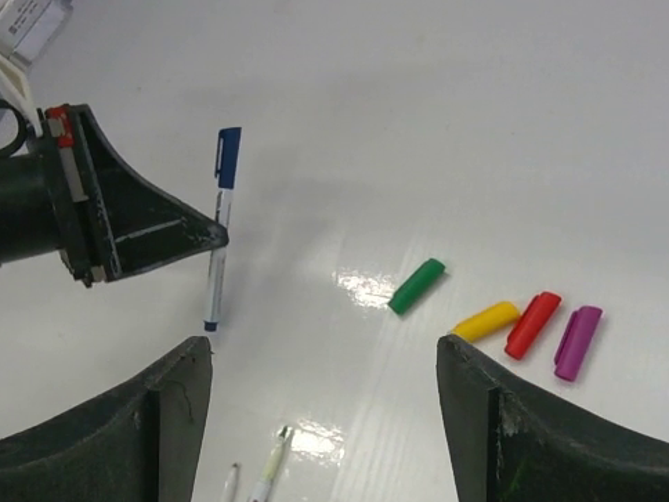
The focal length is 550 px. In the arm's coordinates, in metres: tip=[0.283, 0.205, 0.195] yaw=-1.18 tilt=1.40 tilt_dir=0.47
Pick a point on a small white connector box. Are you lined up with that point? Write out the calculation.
Small white connector box: pixel (20, 15)
Going straight down, the gripper lands at: (466, 458)
Offset right in the image ≈ -0.144 m
Offset up in the image ≈ 0.183 m
Image right, in the arm's axes = (cos(yaw), sin(yaw)) = (cos(-1.18), sin(-1.18)) = (0.381, -0.925)
Image up, in the arm's axes = (-sin(yaw), cos(yaw)) = (0.925, 0.381)
Move = offset right · image right + offset up · image up = -0.144 · (0.381, -0.925) + 0.183 · (0.925, 0.381) = (0.114, 0.203) m
Target = tip + move = (0.283, 0.205) + (0.114, 0.203) = (0.397, 0.408) m
Length of the move = √(0.114² + 0.203²) = 0.233 m
Lined up (within 0.02 m)? 0.233 ≥ 0.02, so no
